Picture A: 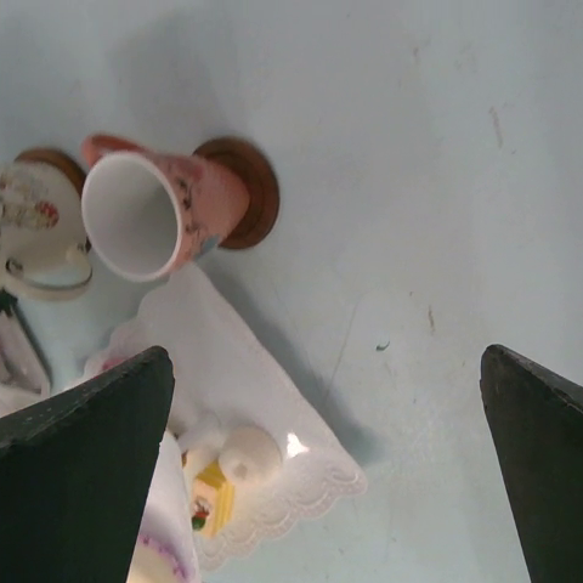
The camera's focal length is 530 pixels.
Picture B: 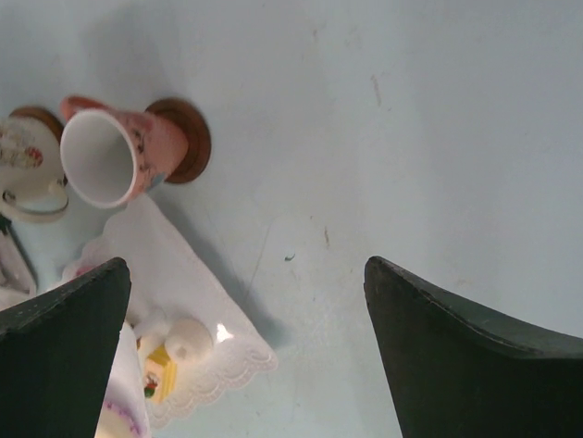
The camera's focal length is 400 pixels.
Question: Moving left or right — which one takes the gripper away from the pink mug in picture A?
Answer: Right

